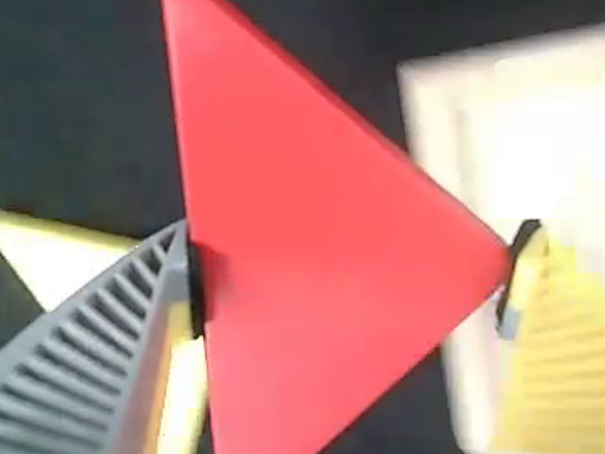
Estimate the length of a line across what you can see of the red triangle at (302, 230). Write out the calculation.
Actual size ≈ 4.1 cm
Edges: (197, 243), (468, 211)
Size in the image = √((468 - 197)² + (243 - 211)²) = 273 px
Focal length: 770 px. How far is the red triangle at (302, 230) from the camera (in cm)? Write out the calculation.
Depth = focal length × actual size / size in the image = 770 × 4.1 / 273 = 11.6 cm
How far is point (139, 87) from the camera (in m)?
0.20
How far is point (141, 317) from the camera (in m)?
0.10
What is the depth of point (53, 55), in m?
0.20
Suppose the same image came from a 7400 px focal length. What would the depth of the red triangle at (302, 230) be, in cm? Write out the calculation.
Depth = focal length × actual size / size in the image = 7400 × 4.1 / 273 = 111.1 cm
